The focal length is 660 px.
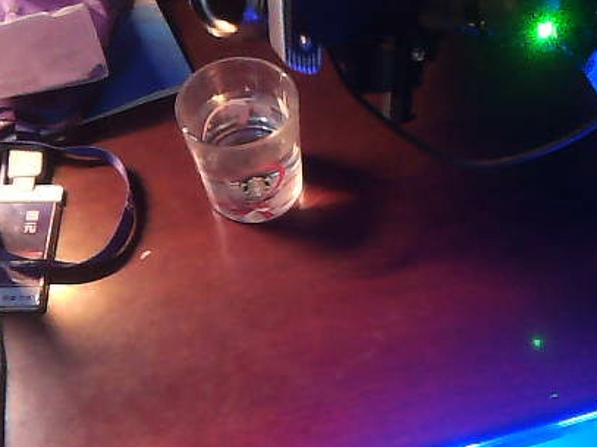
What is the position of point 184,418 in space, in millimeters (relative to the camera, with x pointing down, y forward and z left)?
(125, 423, 73)

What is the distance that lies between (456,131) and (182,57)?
239 mm

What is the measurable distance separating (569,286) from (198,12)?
0.299m

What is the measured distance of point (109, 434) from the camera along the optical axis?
1.378ft

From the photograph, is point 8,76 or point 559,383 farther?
point 8,76

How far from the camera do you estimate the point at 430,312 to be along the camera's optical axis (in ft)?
1.472

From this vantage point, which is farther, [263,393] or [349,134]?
[349,134]

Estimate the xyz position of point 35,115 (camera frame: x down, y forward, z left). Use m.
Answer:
(-0.086, 0.549, 0.208)

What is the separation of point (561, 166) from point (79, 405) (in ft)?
1.265

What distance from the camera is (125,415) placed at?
1.399ft

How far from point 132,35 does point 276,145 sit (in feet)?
0.768

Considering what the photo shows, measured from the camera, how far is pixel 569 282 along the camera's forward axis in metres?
0.453

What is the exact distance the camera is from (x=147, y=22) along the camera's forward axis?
1.962 ft

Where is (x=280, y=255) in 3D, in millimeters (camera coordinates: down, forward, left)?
(23, 482, 13)

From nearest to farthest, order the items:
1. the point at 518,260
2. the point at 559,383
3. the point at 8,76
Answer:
1. the point at 559,383
2. the point at 518,260
3. the point at 8,76

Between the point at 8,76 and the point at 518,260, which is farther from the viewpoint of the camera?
the point at 8,76

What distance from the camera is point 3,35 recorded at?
502 millimetres

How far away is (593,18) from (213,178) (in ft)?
0.819

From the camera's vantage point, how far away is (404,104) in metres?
0.425

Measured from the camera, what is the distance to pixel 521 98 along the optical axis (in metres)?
0.544

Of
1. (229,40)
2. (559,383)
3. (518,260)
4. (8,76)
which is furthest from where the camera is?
(229,40)

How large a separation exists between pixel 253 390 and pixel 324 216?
14.2cm

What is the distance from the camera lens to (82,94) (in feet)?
1.836
